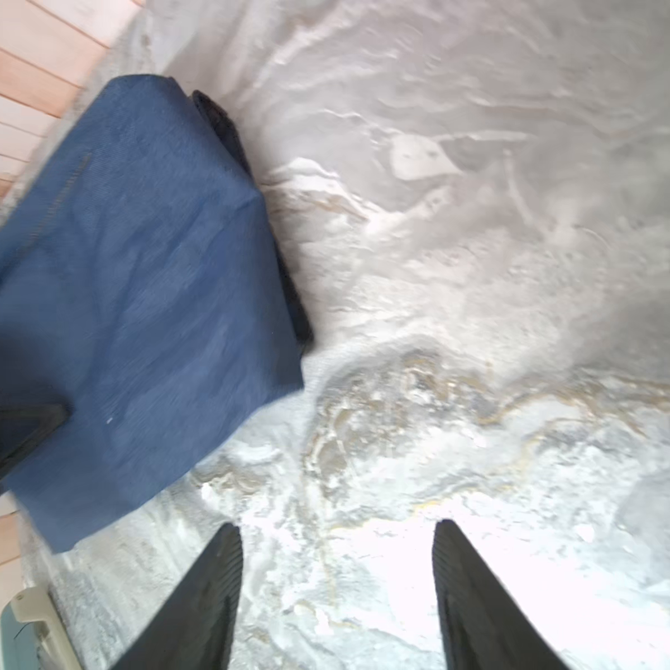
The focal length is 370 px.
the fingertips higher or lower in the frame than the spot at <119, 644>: higher
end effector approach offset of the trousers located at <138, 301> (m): 0.167
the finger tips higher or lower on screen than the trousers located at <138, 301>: lower
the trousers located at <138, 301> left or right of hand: left
